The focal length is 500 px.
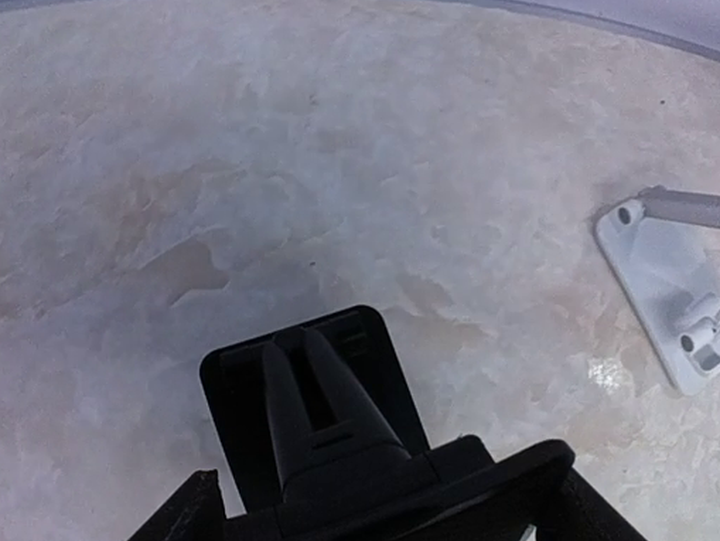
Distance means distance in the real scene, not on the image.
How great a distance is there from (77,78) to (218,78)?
9.3cm

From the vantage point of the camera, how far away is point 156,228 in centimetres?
23.0

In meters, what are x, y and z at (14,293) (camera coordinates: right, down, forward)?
(-0.175, 0.014, 0.212)

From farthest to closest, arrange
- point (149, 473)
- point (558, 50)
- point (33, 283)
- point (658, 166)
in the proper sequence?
point (558, 50) → point (658, 166) → point (33, 283) → point (149, 473)

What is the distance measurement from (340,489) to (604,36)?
1.157ft

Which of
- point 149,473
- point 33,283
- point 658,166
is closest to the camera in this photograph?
point 149,473

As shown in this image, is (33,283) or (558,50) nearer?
(33,283)

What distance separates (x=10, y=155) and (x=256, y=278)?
0.17 m

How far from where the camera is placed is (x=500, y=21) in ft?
0.97

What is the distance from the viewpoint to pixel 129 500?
18.9cm

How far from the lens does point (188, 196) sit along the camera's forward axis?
237mm

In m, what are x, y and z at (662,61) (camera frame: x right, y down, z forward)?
(0.227, -0.155, 0.304)

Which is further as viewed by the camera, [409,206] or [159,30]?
[159,30]

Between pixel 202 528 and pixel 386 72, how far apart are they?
256 mm

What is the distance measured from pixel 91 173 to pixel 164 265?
7.1cm

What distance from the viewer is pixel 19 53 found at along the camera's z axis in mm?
259

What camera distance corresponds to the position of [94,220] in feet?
0.75

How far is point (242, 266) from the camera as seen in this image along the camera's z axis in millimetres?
228

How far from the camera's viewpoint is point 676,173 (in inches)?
10.65

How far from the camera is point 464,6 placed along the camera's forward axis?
29.7cm

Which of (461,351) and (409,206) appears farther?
(409,206)

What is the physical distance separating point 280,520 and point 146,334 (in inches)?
6.34

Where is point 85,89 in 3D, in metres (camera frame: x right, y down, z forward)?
(-0.164, -0.105, 0.253)
